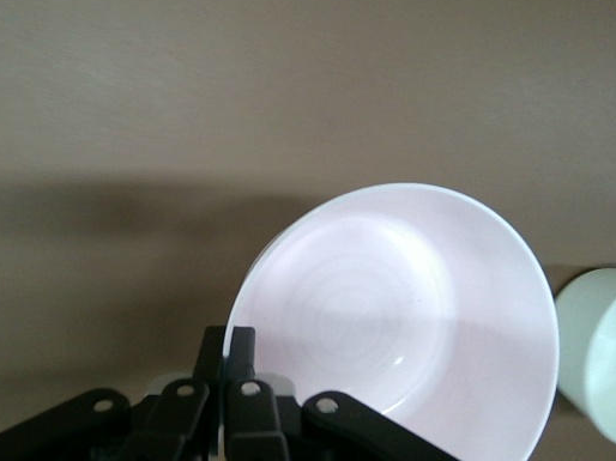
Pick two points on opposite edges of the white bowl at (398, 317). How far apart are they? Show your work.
Real size ≈ 10.7 cm
Edge pixels: (260, 254), (558, 362)
Size in the image = √((558 - 260)² + (362 - 254)²) = 317 px
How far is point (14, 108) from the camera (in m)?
0.23
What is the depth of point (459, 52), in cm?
28.3
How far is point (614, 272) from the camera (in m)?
0.32
